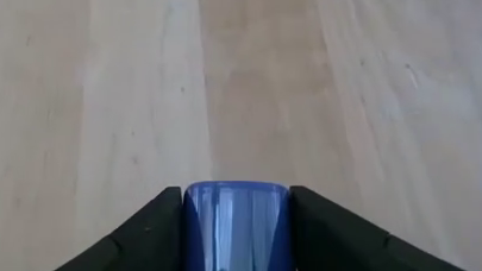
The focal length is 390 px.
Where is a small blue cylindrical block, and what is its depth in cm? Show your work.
Location: (238, 251)
Edge pixels: (181, 251), (293, 257)
Size in pixels = √((293 - 181)² + (257 - 251)²) = 112 px
Real size ≈ 2.6 cm
Depth = focal length × real size / size in pixels = 390 × 2.6 / 112 = 9.1 cm
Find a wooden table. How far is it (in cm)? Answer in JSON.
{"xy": [52, 70], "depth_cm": 15.1}
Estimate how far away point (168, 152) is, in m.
0.13
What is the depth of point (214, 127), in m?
0.14
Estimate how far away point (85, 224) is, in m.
0.12
